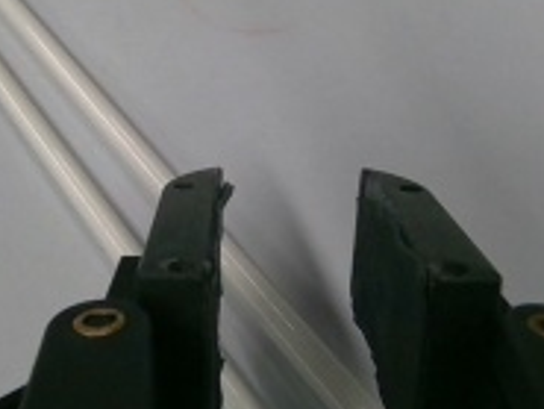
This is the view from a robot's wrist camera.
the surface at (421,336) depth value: 0.074 metres
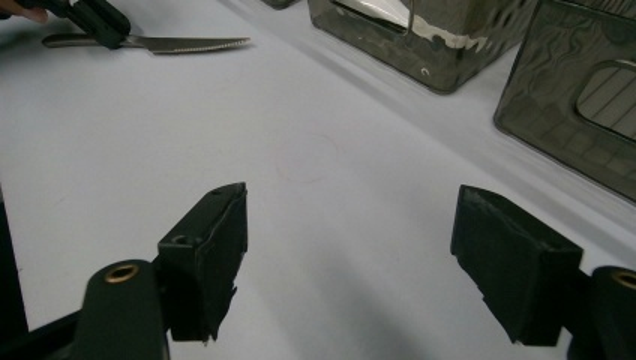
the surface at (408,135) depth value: 0.199 metres
